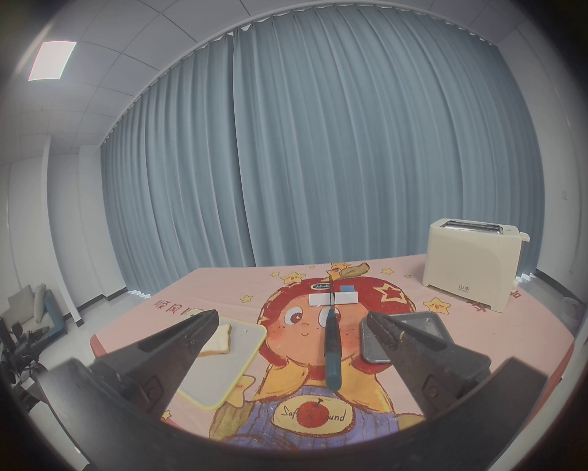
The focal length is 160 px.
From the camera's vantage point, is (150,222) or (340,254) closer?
(340,254)

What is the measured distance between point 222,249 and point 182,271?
0.707 meters

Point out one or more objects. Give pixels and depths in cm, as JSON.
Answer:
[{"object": "knife", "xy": [332, 349], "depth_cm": 18.4}, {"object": "bread", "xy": [218, 339], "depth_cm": 26.6}]

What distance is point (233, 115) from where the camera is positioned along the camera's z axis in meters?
1.005

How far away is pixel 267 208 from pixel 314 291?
0.816 m

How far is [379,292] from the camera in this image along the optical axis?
0.365 metres

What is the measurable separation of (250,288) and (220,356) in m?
0.268

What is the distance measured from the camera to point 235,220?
1152mm

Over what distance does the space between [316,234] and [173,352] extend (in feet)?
3.503

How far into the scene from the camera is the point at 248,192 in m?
1.087

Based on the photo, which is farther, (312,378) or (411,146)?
(411,146)

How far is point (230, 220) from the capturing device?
1.188 m

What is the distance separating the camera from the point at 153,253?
156.3 centimetres

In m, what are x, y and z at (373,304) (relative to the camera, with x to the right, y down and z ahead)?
(0.182, 0.159, 0.329)

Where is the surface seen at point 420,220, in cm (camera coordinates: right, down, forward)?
(85.9, -10.6, 91.4)

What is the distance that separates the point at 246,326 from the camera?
317mm

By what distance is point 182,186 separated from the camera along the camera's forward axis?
4.054 feet

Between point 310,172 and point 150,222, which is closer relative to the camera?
point 310,172
